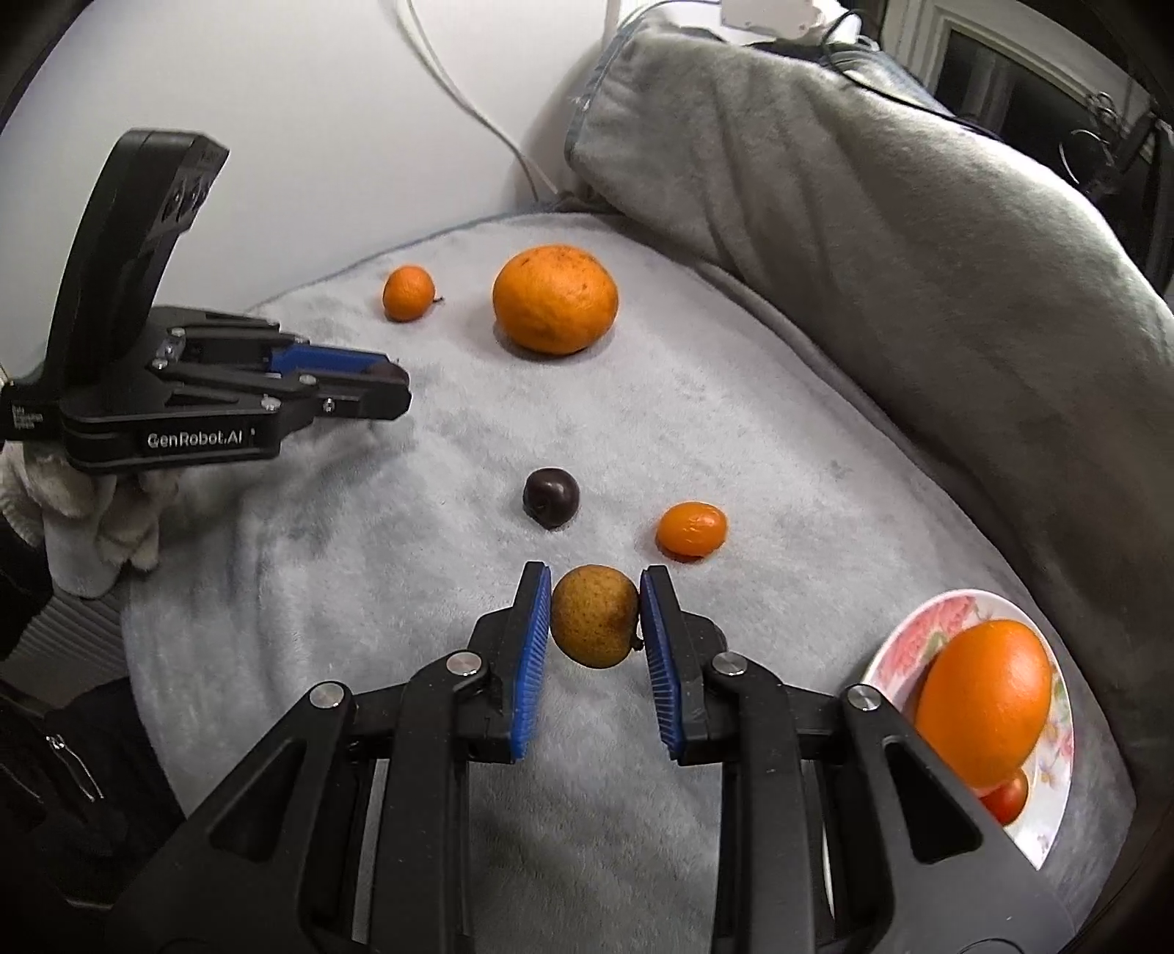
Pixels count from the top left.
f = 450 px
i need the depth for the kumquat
17.8 cm
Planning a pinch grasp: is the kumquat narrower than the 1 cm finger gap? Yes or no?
no
